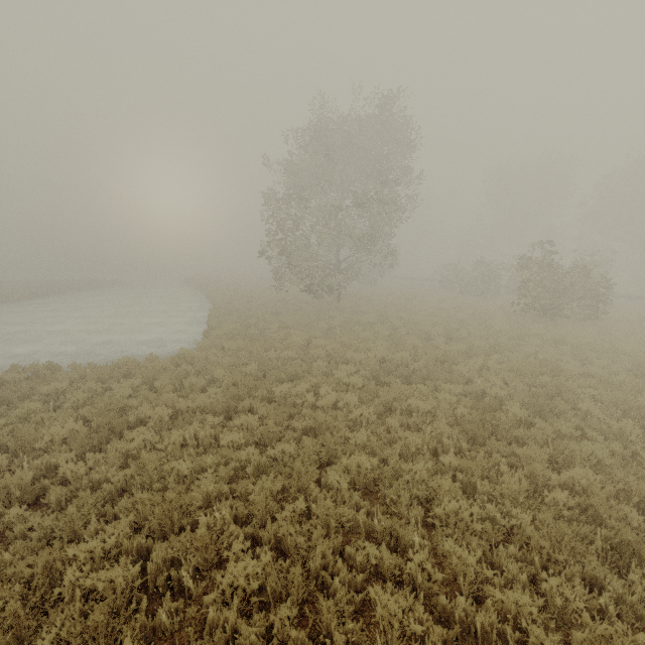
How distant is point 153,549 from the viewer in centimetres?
460

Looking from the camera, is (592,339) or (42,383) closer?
(42,383)

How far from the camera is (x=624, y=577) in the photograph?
437 cm

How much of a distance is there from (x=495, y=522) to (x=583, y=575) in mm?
1155

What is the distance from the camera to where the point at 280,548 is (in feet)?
16.0

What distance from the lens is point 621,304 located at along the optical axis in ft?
78.5

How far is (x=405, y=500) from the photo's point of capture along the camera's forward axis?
5.43 metres

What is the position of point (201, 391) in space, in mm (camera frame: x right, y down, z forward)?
(-3851, 2189, 10227)

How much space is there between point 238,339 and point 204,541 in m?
10.4

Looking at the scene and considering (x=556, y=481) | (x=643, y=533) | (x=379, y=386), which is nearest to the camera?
(x=643, y=533)

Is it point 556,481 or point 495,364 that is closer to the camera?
point 556,481

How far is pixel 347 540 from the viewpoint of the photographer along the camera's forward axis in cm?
500

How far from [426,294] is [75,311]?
1179 inches

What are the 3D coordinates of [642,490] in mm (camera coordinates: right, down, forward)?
(5221, 2738, 5262)

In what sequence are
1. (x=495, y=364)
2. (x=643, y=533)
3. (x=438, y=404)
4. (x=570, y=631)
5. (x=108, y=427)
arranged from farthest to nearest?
(x=495, y=364) → (x=438, y=404) → (x=108, y=427) → (x=643, y=533) → (x=570, y=631)

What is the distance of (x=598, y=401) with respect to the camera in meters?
9.23

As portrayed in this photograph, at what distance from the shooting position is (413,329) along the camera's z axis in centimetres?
1733

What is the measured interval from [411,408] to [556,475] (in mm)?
3317

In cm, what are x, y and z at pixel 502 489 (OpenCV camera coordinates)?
(327, 303, 586)

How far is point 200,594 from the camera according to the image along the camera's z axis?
166 inches

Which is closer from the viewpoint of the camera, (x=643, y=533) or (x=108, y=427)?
(x=643, y=533)
